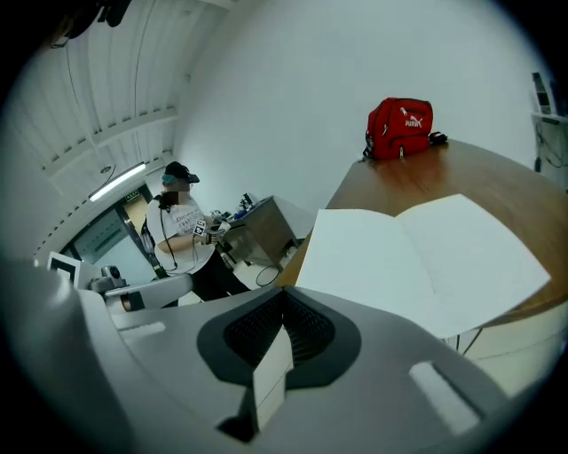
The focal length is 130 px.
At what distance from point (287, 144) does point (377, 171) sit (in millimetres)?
786

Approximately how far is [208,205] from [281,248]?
77.77 inches

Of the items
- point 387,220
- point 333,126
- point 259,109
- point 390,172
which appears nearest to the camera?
point 387,220

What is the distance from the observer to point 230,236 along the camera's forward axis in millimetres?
1567

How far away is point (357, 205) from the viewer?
333 millimetres

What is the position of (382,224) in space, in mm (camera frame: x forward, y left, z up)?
(216, -180, -2)

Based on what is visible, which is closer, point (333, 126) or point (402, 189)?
point (402, 189)

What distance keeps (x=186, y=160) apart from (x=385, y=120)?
288.1cm

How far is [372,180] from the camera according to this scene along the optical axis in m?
0.422

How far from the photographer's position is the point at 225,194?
6.265 ft

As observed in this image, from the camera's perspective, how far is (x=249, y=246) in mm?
1429

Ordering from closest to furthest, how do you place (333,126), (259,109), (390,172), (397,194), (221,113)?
(397,194), (390,172), (333,126), (259,109), (221,113)

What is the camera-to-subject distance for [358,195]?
1.255 ft

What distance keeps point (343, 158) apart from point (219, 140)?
139.6cm

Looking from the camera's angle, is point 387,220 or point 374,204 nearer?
point 387,220

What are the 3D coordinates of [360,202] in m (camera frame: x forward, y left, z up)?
(0.334, -0.205, 0.057)

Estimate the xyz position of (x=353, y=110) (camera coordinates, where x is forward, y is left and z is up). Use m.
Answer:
(0.627, -0.421, 0.697)

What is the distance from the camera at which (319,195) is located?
44.74 inches

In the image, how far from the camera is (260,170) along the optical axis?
1.318 m

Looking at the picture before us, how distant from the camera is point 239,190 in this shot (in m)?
1.676

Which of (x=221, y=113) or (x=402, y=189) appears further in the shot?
(x=221, y=113)

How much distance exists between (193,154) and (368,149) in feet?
7.841

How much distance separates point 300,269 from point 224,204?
2.171 meters
